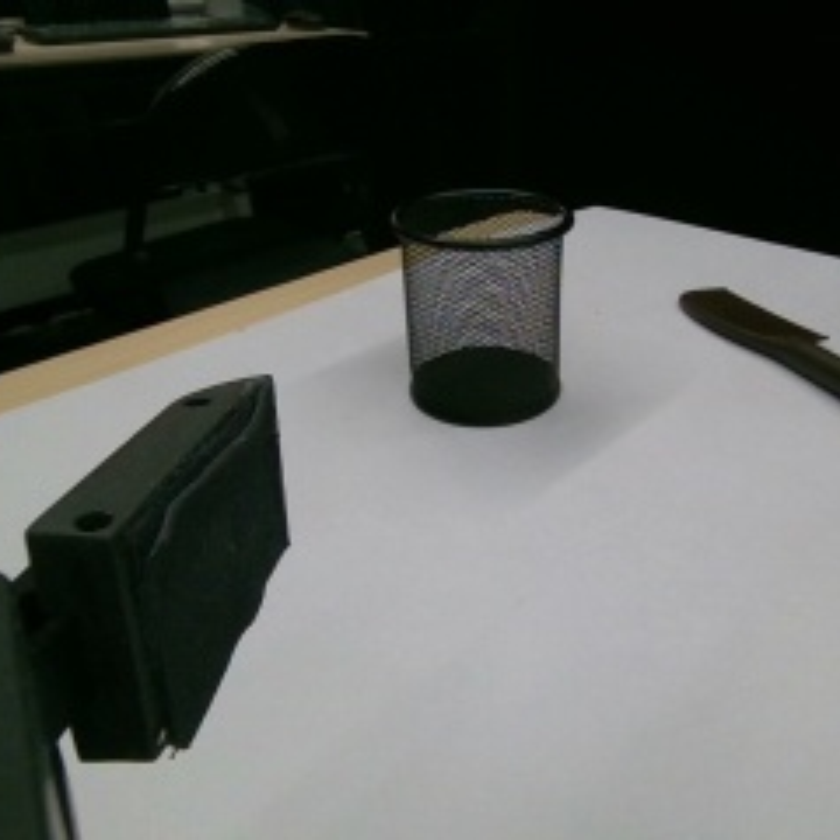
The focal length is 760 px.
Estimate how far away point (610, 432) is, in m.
0.389
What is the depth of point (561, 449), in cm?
37.5
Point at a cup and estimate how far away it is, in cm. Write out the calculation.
Pixel: (456, 369)
Edges: (483, 190), (483, 425)
Span in the image = 425 − 190 = 235 px
True span ≈ 12.8 cm
Distance = focal length × true span ÷ span in the image = 760 × 12.8 ÷ 235 = 41.4 cm
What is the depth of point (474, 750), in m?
0.232
